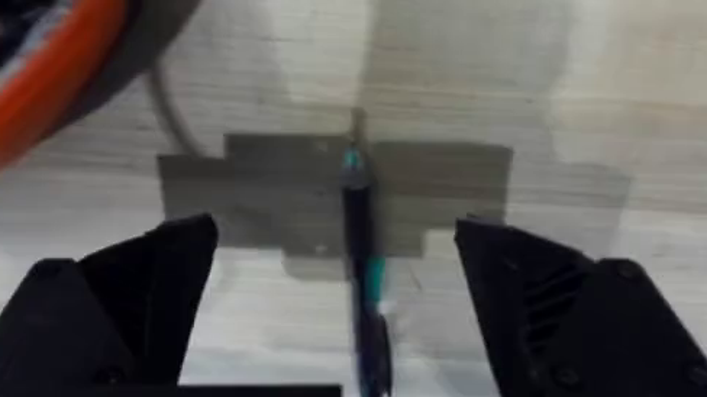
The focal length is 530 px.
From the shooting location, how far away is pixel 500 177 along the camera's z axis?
8.42 inches

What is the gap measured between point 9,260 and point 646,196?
27.8cm

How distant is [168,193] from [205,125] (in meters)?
0.04

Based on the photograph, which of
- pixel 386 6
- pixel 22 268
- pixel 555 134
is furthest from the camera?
pixel 22 268

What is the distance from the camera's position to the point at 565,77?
195mm

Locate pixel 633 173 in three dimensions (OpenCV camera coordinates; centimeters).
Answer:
(11.0, -1.0, 21.2)

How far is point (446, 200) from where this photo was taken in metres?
0.22

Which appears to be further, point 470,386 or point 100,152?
point 470,386

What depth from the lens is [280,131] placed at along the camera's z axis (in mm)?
207

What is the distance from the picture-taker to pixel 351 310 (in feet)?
0.81

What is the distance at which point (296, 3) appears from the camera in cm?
18.5

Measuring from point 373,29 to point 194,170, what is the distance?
91 millimetres

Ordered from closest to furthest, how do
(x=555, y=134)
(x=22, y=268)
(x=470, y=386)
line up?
(x=555, y=134), (x=22, y=268), (x=470, y=386)

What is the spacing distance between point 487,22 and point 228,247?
14.0 centimetres

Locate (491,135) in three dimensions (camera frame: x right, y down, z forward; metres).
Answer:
(0.053, -0.024, 0.206)

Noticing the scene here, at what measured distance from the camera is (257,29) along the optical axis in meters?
0.19

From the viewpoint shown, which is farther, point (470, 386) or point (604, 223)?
point (470, 386)

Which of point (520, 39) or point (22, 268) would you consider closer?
point (520, 39)

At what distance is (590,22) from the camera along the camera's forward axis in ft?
0.61

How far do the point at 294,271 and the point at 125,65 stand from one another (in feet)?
0.36

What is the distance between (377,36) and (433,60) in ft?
0.07

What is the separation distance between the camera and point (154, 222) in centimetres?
22.8

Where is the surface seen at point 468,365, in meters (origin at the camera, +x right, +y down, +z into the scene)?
(0.056, 0.082, 0.262)
